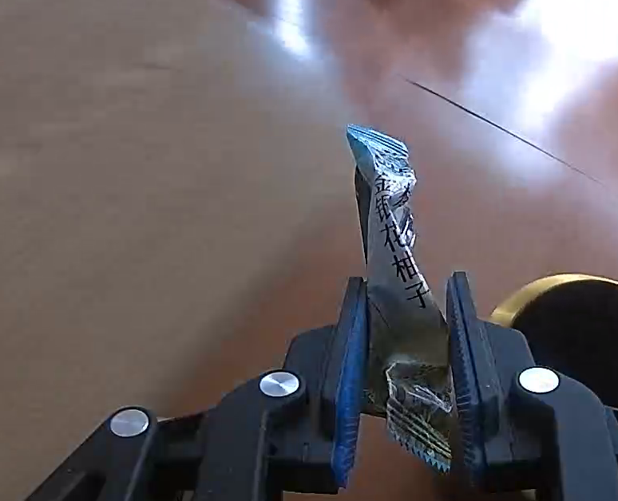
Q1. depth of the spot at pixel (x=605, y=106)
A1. 1012 mm.

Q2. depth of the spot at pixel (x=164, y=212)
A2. 209 mm.

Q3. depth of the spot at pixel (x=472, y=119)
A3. 938 mm.

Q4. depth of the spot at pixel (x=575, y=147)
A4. 916 mm.

